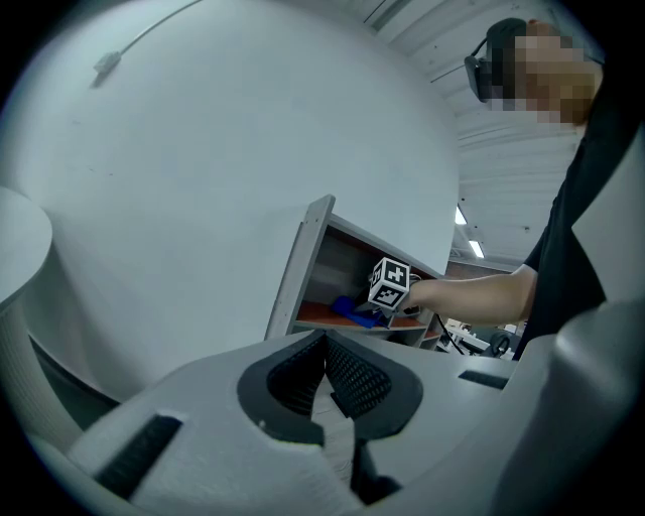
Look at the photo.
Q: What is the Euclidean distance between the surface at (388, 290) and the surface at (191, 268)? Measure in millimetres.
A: ~452 mm
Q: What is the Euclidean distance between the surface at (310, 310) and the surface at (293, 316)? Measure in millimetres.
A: ~93 mm
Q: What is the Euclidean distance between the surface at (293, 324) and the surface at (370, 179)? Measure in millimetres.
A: ~500 mm
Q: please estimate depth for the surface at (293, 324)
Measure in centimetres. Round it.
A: ~29 cm
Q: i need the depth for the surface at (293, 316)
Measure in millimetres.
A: ~285 mm
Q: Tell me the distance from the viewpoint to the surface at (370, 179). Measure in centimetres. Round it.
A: ~48 cm
